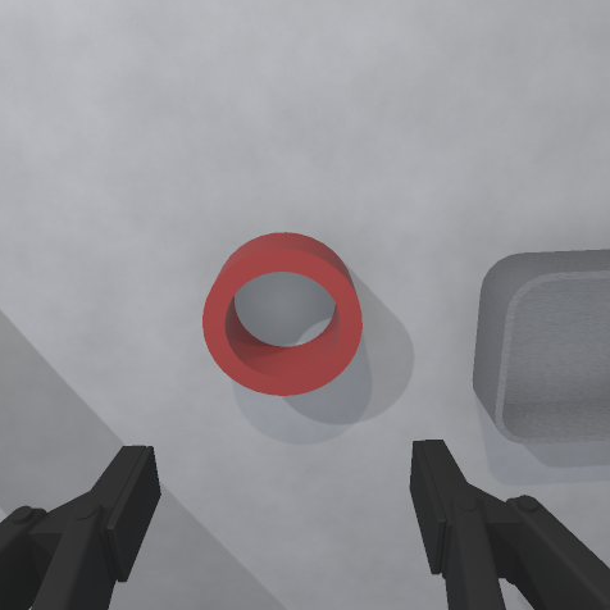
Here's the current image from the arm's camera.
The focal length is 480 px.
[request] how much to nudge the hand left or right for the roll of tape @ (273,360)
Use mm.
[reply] 20mm left
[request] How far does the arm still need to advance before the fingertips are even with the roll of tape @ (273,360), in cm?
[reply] about 19.3cm
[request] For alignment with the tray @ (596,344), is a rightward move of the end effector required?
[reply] yep
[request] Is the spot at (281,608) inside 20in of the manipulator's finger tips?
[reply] yep
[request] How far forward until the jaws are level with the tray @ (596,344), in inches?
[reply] about 8.7in
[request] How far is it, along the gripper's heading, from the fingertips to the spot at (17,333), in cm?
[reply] about 21.4cm
